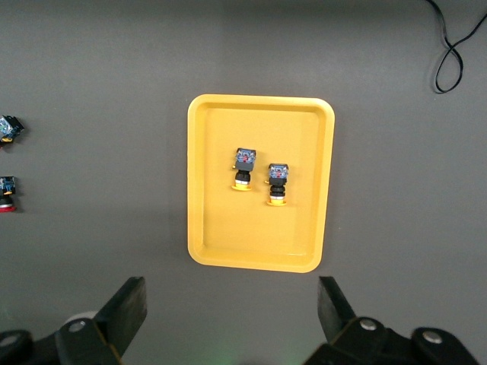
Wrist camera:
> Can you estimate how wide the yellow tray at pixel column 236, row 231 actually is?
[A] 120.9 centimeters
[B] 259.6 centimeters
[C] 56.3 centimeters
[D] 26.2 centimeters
D
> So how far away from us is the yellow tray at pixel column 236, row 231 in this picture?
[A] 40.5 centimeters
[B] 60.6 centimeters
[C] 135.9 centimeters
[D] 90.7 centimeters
B
